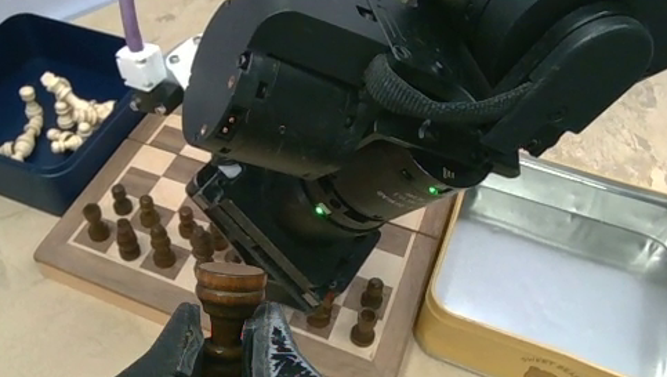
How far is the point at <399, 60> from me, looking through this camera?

198mm

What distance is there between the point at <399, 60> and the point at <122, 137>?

385mm

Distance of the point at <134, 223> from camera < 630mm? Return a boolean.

True

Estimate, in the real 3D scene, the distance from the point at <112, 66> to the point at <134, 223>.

213mm

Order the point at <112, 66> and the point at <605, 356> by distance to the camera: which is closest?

The point at <605, 356>

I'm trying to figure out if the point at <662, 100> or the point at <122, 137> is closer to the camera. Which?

The point at <122, 137>

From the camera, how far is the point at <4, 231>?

475mm

